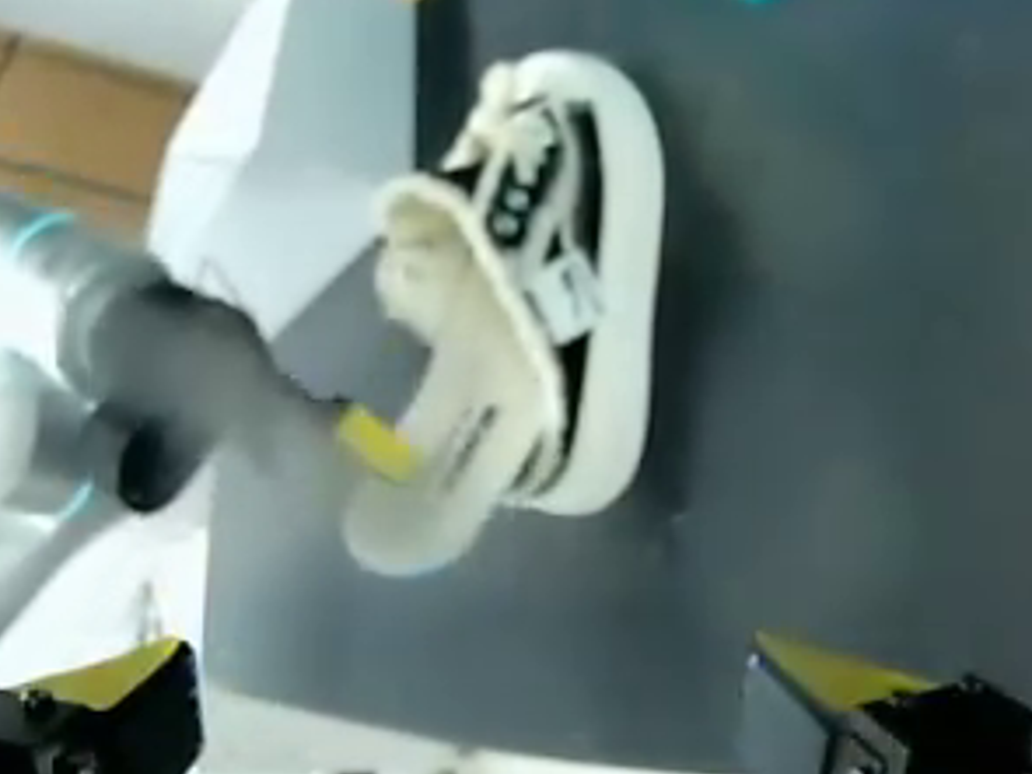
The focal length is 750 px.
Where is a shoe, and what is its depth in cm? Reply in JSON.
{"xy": [526, 285], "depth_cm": 32.7}
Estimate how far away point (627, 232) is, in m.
0.35
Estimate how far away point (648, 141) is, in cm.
36.6
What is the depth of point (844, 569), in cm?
24.6
